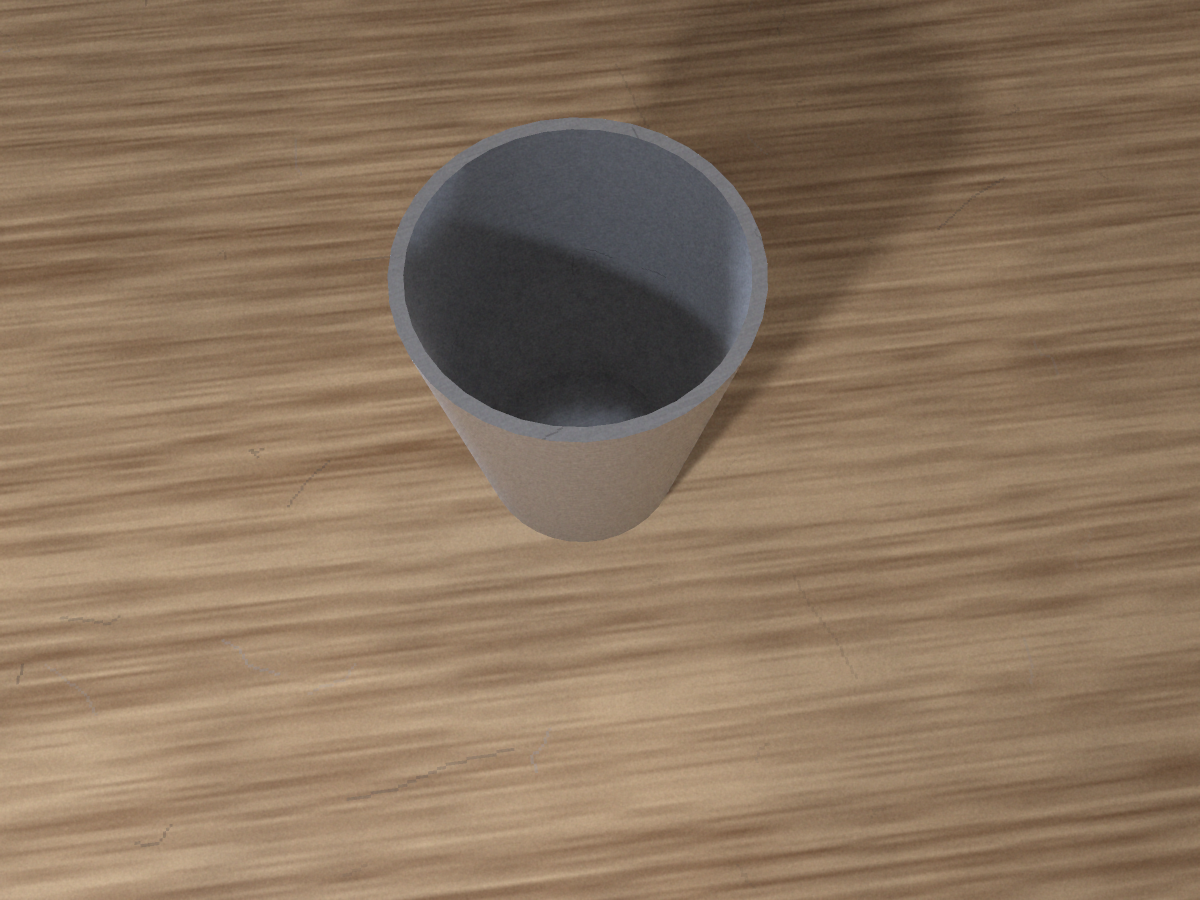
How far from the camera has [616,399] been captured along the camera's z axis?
289mm

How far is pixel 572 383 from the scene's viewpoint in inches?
11.44

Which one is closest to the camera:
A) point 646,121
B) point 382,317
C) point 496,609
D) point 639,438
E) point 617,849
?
point 639,438

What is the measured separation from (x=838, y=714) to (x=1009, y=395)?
10.2 cm

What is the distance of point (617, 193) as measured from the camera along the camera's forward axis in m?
0.232

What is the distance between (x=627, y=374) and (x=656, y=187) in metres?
0.071

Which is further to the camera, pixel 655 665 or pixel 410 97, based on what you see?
pixel 410 97

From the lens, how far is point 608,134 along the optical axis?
21.9 cm

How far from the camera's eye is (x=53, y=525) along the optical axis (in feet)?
0.912

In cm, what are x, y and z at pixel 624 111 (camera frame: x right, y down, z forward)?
(0.8, -10.5, 33.3)

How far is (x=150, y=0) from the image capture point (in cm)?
34.9

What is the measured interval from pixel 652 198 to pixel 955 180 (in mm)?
137

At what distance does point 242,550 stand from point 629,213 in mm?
132

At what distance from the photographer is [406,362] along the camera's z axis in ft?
0.976

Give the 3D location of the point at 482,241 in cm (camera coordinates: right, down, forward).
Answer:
(-2.6, -4.6, 23.4)

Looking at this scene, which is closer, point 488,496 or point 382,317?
point 488,496

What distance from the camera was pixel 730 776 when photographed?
0.254m

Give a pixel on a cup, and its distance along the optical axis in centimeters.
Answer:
(578, 313), 27.1 centimeters
